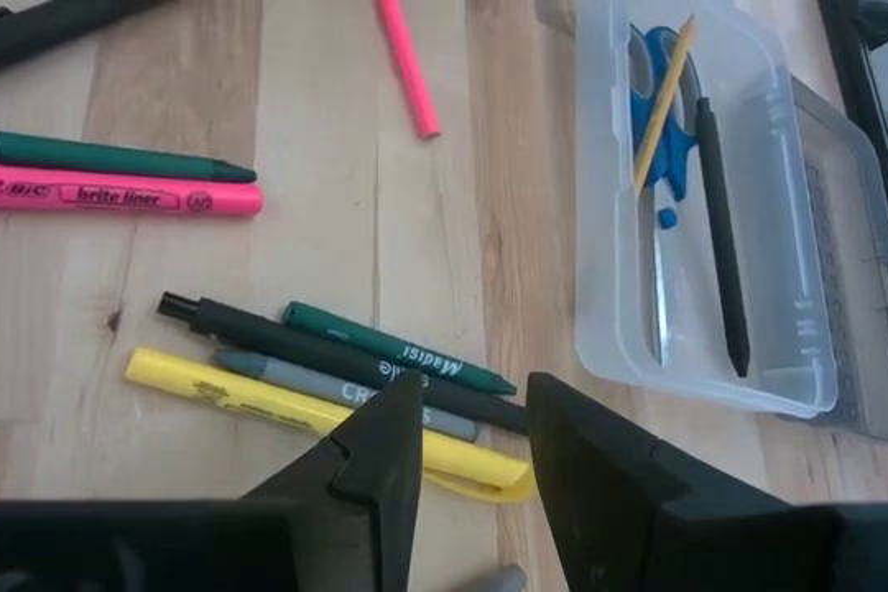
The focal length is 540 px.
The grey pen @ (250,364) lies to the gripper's left.
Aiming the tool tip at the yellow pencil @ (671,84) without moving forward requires 111 mm right and 63 mm up.
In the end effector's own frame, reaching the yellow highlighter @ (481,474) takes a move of 7 mm right, 59 mm down and 48 mm forward.
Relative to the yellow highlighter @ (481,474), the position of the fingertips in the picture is higher.
